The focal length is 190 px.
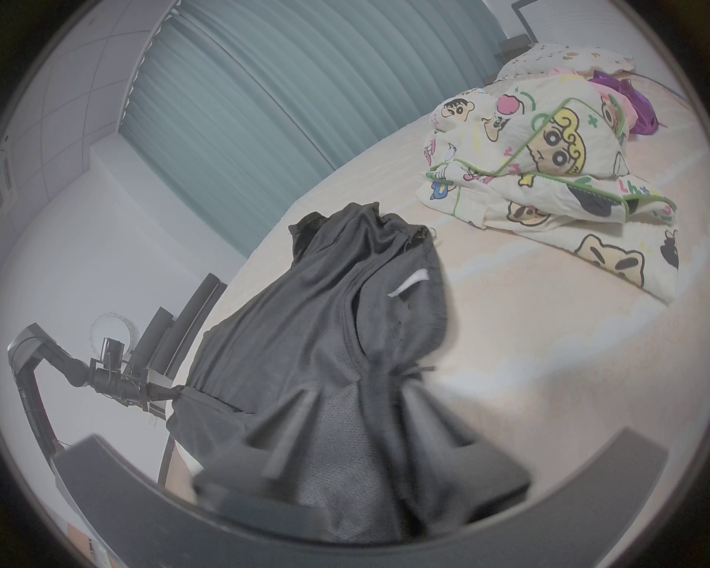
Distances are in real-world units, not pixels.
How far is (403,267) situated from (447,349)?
82 millimetres

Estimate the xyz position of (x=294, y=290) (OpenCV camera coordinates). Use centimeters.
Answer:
(-8.4, 0.9, 25.8)

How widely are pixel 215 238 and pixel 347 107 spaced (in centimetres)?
208.5

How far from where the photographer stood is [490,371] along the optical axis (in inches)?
3.14

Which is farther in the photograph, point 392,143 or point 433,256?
point 392,143

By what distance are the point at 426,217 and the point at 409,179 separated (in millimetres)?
146

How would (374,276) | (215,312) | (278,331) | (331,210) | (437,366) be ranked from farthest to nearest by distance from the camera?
(215,312), (331,210), (278,331), (374,276), (437,366)

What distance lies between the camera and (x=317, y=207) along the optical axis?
0.610 m

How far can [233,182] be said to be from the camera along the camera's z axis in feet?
5.245

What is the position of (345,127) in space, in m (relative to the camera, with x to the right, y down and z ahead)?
(-0.070, -1.140, 1.157)

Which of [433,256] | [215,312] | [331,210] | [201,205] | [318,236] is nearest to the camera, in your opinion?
[433,256]

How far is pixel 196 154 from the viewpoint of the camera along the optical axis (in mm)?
1330

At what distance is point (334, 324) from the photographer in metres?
0.165

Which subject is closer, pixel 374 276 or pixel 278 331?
pixel 374 276

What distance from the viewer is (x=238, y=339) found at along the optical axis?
287 mm

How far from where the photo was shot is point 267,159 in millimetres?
1412

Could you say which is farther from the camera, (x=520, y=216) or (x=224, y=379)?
(x=224, y=379)

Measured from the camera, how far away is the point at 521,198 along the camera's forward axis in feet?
0.313

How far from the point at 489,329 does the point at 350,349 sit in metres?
0.084

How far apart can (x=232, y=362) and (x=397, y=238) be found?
28.5 centimetres

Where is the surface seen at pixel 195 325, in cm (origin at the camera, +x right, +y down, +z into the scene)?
(-157.6, 41.0, 154.1)

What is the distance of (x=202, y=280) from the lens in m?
1.864

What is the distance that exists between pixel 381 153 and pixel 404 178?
422mm
